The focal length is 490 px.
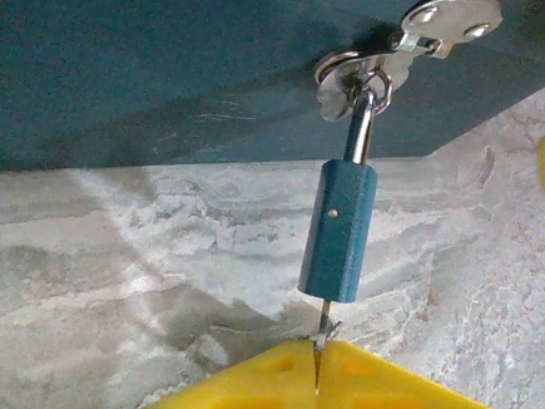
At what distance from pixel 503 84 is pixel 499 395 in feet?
0.31

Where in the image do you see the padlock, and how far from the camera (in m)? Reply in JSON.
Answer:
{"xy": [337, 230], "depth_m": 0.086}

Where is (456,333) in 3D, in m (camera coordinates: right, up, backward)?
(0.057, -0.040, -0.149)

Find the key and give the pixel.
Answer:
(322,326)

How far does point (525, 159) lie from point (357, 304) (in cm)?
13.8

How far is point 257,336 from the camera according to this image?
4.40 inches

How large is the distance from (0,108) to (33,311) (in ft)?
0.12

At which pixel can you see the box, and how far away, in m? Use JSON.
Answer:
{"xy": [128, 23], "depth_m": 0.066}

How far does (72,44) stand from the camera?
0.222ft

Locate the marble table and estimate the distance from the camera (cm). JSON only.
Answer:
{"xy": [53, 249], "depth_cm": 9.5}

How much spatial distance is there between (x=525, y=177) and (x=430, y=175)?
7.0cm

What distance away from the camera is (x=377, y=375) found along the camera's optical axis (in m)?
0.08

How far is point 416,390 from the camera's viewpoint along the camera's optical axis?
7.1 cm

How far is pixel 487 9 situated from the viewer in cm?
7.6

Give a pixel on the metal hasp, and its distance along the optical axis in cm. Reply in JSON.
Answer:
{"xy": [450, 16], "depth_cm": 7.6}

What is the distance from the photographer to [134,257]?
4.06 inches

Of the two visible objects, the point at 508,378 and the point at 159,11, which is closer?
the point at 159,11

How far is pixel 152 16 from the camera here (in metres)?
0.07

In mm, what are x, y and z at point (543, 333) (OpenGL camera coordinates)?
(100, -47, -175)

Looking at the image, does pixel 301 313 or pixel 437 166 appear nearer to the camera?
pixel 301 313

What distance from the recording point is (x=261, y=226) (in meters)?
0.12

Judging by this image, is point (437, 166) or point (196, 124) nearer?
point (196, 124)
